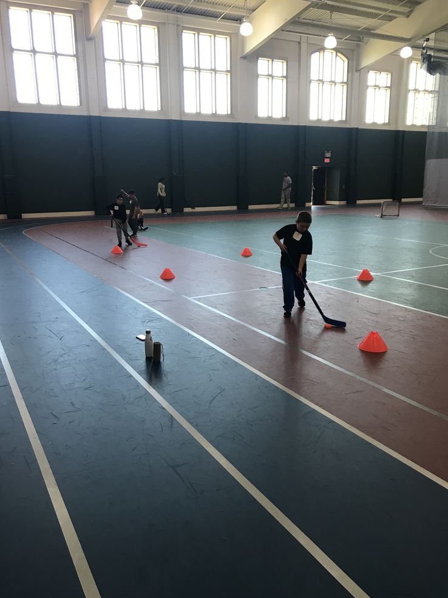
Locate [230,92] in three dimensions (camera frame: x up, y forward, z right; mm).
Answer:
(11862, 28199, 401)

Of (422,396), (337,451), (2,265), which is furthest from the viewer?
(2,265)

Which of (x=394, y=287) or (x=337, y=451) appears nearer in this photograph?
(x=337, y=451)

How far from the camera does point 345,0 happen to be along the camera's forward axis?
25.2m

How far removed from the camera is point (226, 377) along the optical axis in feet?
17.3

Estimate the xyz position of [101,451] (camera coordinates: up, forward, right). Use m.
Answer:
(-1.20, 3.84, -0.96)

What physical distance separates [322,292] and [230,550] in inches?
263

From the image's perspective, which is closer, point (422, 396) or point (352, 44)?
point (422, 396)

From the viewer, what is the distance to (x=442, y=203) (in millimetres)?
29450

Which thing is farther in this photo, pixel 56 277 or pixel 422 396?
pixel 56 277

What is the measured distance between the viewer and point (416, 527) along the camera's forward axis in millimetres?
2978

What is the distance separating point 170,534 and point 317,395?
2.31m

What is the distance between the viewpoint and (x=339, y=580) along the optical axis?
2.58m

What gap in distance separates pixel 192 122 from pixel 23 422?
25638 mm

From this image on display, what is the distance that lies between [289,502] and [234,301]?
5.38m

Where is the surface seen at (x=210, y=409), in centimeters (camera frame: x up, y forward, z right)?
(-103, 452, -12)

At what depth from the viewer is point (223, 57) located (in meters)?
27.7

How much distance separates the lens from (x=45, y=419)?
4394mm

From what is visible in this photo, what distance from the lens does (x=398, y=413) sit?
4.41 metres

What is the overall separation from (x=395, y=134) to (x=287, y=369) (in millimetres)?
33687

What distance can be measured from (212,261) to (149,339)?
22.5ft

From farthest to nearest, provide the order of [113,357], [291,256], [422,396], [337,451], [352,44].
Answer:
[352,44]
[291,256]
[113,357]
[422,396]
[337,451]

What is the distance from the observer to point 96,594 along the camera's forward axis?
252 centimetres
